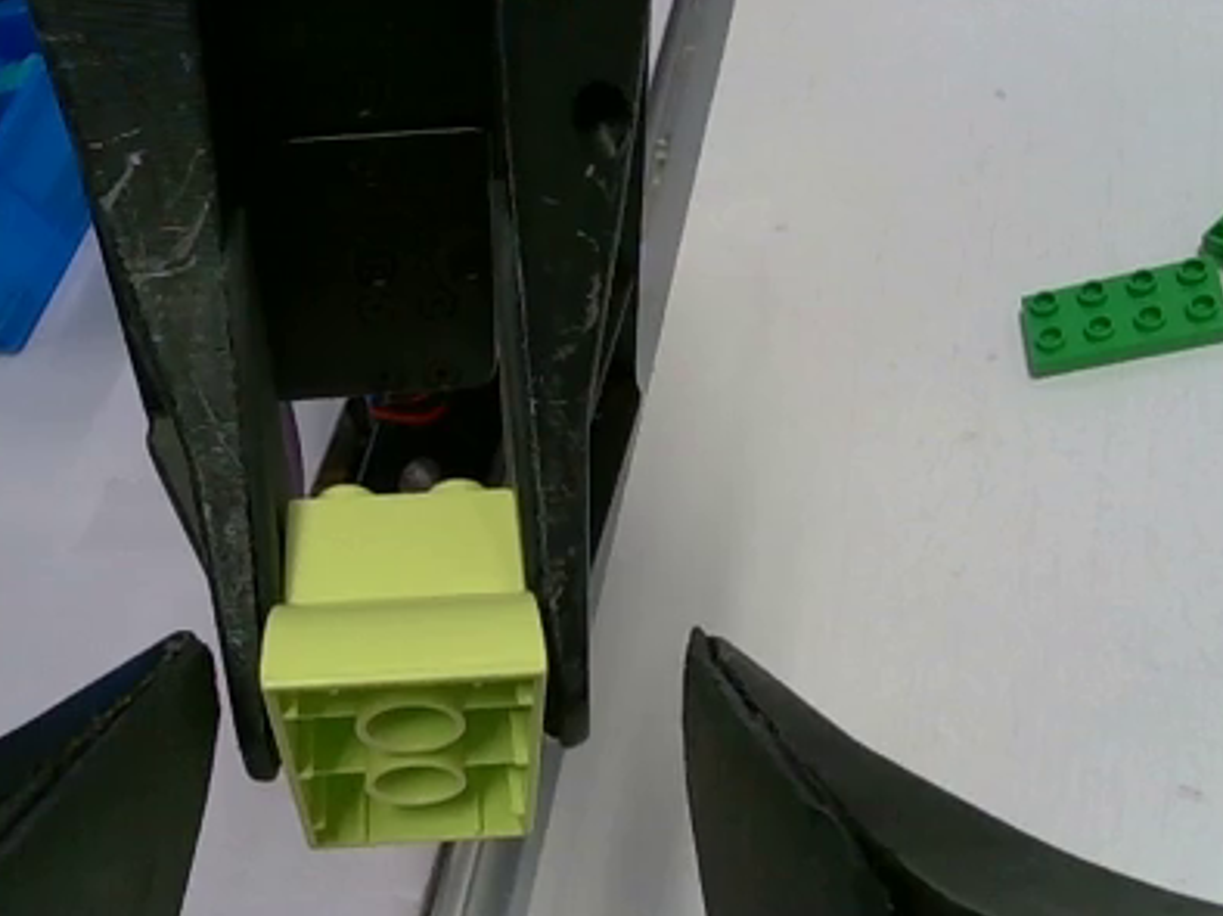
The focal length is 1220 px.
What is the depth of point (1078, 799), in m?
0.36
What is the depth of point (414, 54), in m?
0.17
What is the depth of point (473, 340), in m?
0.21
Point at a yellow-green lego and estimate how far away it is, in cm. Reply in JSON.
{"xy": [408, 653], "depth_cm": 14.0}
